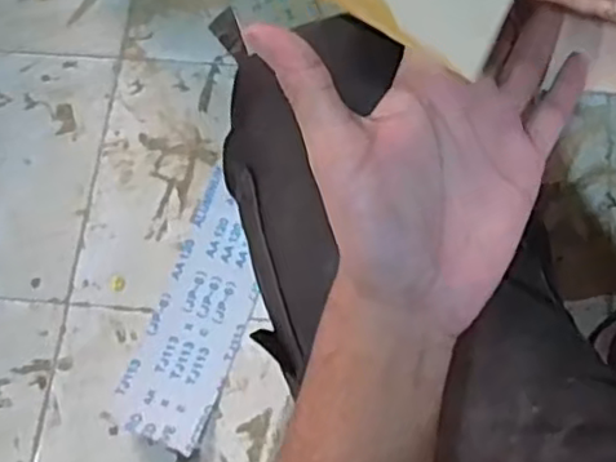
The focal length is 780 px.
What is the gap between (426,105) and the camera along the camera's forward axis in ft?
0.97

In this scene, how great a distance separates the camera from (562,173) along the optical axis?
85.5 cm

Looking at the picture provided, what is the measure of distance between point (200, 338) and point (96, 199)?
207mm

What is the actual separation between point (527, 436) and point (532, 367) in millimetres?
37

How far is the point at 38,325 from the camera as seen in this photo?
91.4 cm

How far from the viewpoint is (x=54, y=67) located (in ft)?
3.21

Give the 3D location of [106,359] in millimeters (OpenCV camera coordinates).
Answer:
(-210, 131, 892)

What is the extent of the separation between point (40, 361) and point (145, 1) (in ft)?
1.44

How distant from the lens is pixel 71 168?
95.1 centimetres

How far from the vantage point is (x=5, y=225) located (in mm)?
950

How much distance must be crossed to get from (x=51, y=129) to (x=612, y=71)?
2.535 ft

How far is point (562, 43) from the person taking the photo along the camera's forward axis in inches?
13.26

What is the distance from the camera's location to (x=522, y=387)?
40.9 centimetres

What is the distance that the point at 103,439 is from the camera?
2.877 feet

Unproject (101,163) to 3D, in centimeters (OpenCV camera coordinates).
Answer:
(-23.9, -8.5, 94.8)

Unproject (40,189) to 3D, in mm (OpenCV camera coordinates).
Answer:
(-305, -55, 949)
